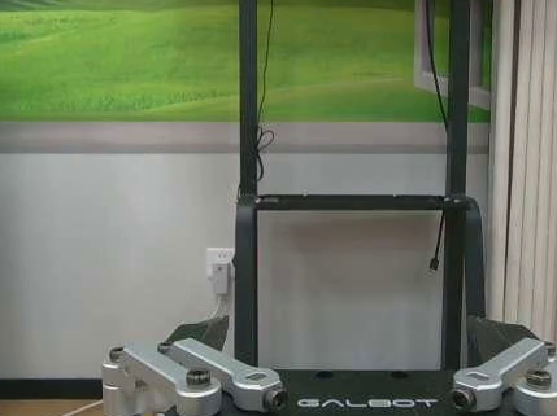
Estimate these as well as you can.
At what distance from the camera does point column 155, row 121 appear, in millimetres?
It's about 1380 millimetres away.
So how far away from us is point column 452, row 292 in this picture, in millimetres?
1264 millimetres or so.
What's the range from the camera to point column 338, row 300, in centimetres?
Point column 338, row 300 sits about 139.5 centimetres away.
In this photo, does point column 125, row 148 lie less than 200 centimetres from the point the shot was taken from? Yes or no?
yes
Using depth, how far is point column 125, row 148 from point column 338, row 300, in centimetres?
It's about 70.5 centimetres.
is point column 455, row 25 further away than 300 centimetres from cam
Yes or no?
no
